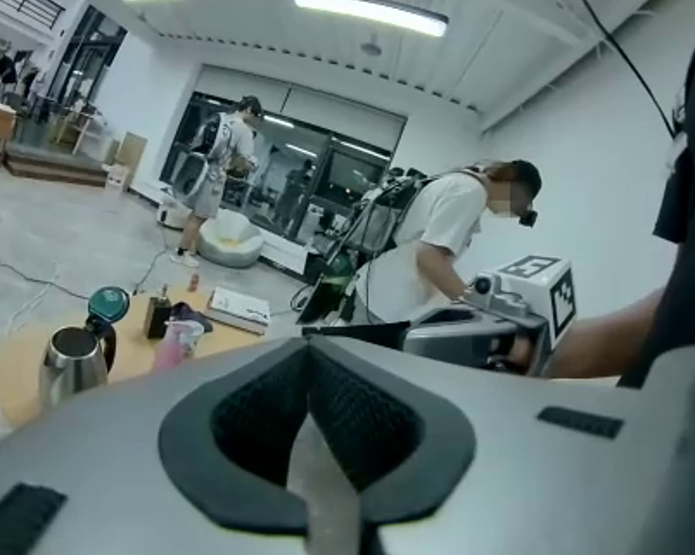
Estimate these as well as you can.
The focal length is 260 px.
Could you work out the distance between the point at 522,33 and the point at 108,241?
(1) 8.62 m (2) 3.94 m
(2) 3.94 m

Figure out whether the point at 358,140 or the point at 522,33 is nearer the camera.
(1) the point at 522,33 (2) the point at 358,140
(1) the point at 522,33

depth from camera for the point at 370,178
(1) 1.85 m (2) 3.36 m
(2) 3.36 m

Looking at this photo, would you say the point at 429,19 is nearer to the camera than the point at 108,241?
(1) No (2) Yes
(2) Yes

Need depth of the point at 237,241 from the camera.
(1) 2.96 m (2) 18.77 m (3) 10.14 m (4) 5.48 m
(1) 2.96 m

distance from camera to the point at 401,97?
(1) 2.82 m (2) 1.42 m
(1) 2.82 m

